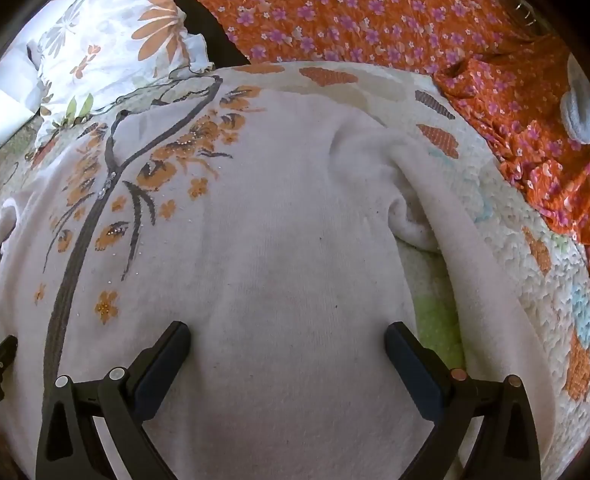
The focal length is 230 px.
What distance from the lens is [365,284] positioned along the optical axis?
113mm

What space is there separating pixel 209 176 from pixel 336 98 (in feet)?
0.60

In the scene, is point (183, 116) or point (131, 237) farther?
point (183, 116)

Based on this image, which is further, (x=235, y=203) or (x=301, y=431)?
(x=235, y=203)

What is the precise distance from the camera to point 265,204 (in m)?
0.14

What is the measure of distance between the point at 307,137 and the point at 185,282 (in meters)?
0.14

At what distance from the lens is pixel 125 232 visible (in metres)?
0.12

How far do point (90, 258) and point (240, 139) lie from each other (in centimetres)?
14.6

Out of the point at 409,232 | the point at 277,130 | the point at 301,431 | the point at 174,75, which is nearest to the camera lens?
the point at 301,431

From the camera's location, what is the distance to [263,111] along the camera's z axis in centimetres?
20.1

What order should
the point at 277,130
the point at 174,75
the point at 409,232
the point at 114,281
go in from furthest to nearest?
the point at 174,75 > the point at 277,130 > the point at 409,232 > the point at 114,281

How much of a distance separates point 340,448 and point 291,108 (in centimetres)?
25.8

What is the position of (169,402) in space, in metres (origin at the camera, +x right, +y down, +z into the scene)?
(-0.058, 0.074, 0.077)

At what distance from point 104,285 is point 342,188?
0.16 meters

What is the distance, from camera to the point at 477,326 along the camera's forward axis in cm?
8.9

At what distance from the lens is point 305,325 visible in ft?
0.33

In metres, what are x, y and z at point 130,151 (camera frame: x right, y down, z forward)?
(-0.157, -0.089, 0.172)

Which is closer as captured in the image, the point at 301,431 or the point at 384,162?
the point at 301,431

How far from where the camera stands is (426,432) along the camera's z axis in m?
0.07

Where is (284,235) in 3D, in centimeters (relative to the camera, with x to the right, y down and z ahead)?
(-0.5, -0.3, 12.7)

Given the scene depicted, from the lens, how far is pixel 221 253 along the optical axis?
11.9 centimetres

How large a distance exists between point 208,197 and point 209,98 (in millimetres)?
164

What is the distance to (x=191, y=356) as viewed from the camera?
0.297 ft
